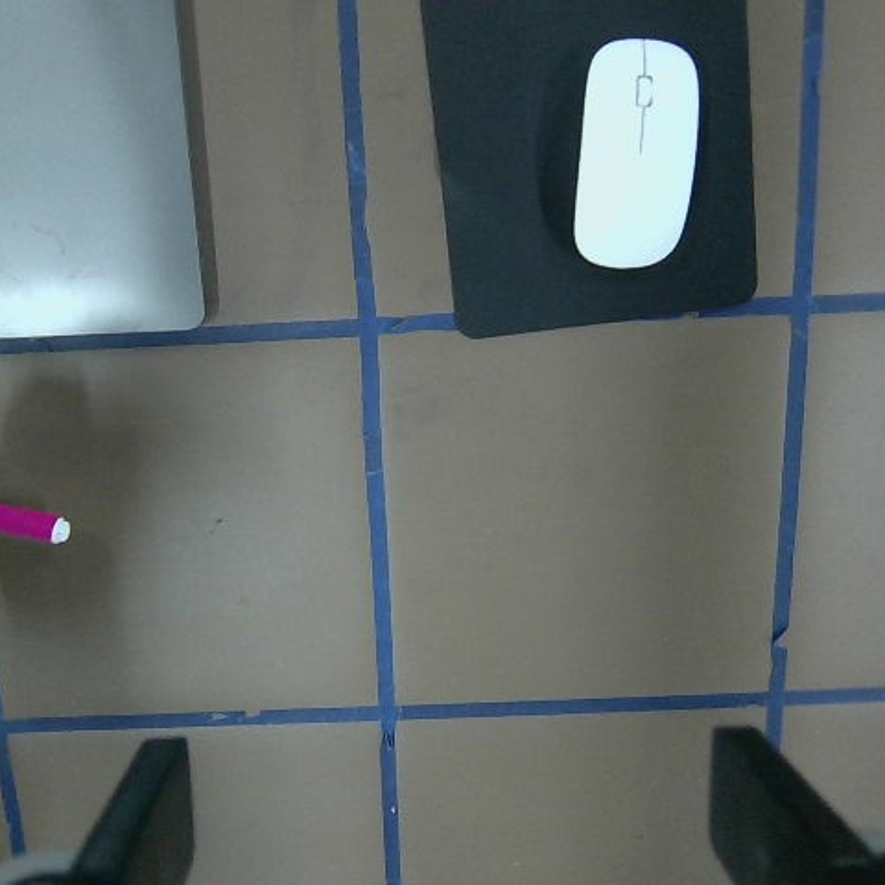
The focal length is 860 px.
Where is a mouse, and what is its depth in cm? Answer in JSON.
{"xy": [638, 142], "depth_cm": 43.3}
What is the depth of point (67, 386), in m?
0.490
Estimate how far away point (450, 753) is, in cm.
54.0
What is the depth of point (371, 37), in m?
0.444
